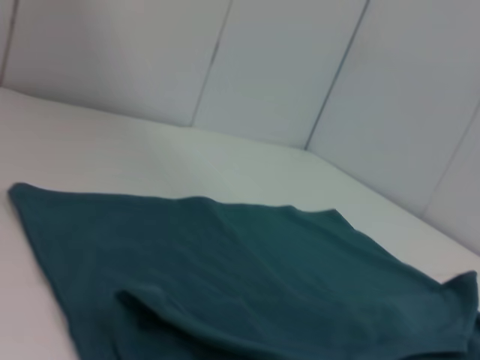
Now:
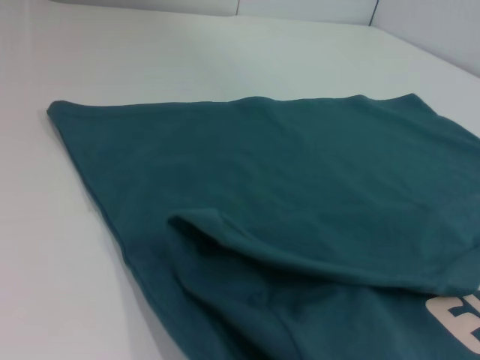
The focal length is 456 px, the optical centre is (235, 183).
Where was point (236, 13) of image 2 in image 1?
[191, 125]
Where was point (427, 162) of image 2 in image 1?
[343, 268]
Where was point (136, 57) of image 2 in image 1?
[94, 151]
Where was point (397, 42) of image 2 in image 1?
[325, 164]
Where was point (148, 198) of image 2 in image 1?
[96, 276]
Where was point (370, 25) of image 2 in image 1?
[305, 149]
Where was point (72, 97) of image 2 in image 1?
[32, 181]
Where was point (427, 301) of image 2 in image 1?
out of view
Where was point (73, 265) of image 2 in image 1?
[21, 330]
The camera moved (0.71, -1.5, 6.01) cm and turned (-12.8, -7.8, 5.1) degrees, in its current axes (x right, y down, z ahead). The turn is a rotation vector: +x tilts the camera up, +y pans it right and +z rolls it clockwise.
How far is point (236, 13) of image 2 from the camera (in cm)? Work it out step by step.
Same point in image 1: (191, 125)
Lens distortion: small
Corrected for the turn = (191, 125) rotated by (12.8, 7.8, -5.1) degrees = (243, 19)
Disparity in x = 243 − 236 = 7 px, too small to triangulate
Estimated depth ≈ 95.1 cm
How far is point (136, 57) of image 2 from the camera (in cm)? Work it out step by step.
Same point in image 1: (94, 151)
Lens distortion: small
Corrected for the turn = (94, 151) rotated by (12.8, 7.8, -5.1) degrees = (149, 58)
Disparity in x = 149 − 136 = 13 px
Pixels from centre = 149 − 235 = -86 px
Depth = (focal length × move right − pixels from centre × move ahead) / disparity = (456 × 0.71 − (-86) × 6.01) / 13 = (323.76 − (-516.86)) / 13 = 840.62 / 13 = 64.7 cm
